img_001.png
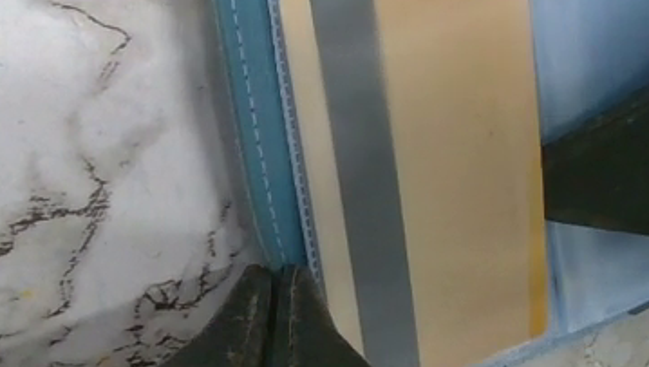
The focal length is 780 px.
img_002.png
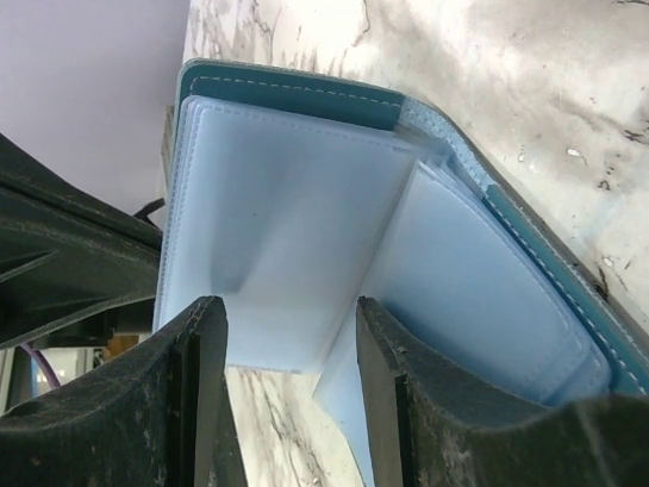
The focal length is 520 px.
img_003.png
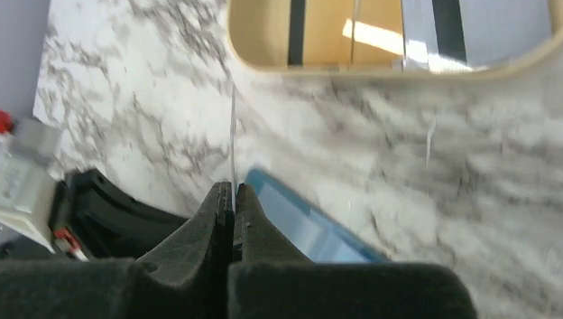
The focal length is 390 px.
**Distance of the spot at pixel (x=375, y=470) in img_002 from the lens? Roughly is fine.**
Around 118 mm.

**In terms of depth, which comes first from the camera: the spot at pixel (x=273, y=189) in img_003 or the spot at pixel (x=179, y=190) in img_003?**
The spot at pixel (x=273, y=189) in img_003.

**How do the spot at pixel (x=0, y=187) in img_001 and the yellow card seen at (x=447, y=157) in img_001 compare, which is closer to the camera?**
Going with the spot at pixel (x=0, y=187) in img_001.

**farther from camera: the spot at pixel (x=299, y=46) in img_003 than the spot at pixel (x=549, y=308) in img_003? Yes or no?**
Yes.

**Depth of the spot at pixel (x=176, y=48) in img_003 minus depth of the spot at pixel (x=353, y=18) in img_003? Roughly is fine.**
The spot at pixel (x=176, y=48) in img_003 is 115 mm farther back.

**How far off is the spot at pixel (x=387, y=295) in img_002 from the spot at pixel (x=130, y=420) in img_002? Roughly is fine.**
82 mm or so.

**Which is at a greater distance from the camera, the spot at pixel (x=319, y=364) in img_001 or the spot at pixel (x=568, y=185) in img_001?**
The spot at pixel (x=568, y=185) in img_001.

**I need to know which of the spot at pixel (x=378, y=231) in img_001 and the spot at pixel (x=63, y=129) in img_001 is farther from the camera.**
Probably the spot at pixel (x=378, y=231) in img_001.

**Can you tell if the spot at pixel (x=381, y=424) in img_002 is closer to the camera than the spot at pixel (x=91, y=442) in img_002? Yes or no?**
No.

